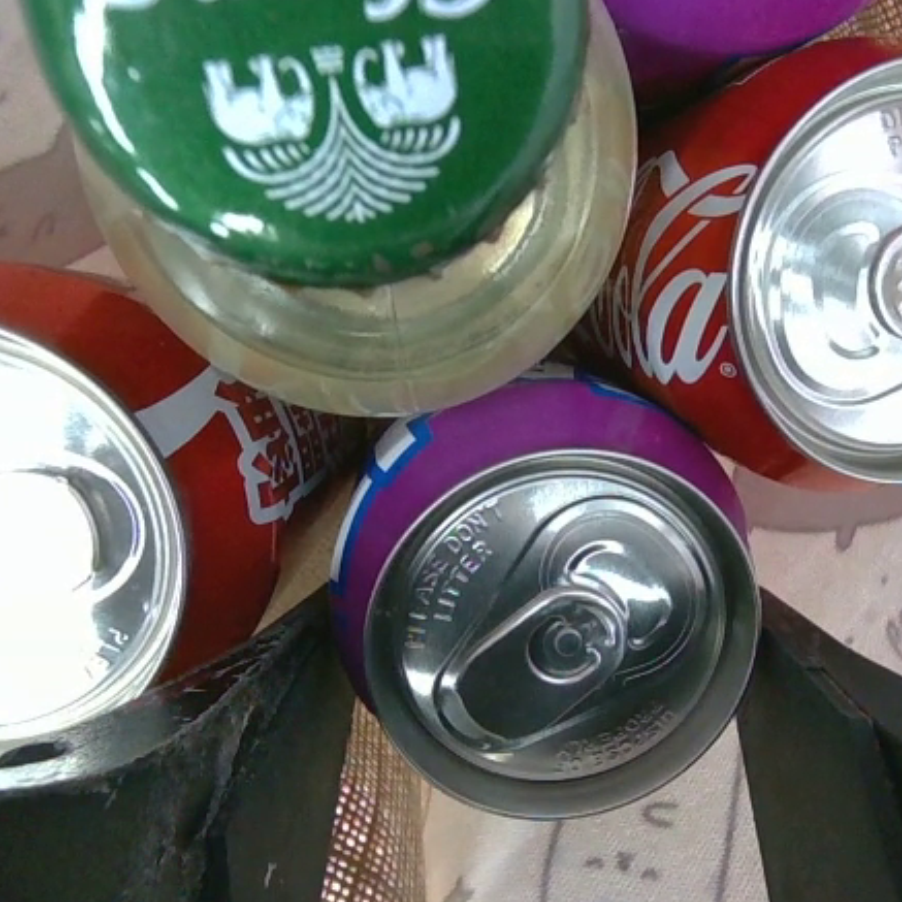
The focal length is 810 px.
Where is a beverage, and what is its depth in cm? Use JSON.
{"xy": [543, 589], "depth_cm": 10.5}
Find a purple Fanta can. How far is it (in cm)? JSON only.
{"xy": [682, 29], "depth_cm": 9.7}
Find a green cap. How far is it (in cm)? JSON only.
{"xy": [341, 133], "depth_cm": 5.7}
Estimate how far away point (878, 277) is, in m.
0.10
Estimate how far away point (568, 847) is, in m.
0.15
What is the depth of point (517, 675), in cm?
10.6
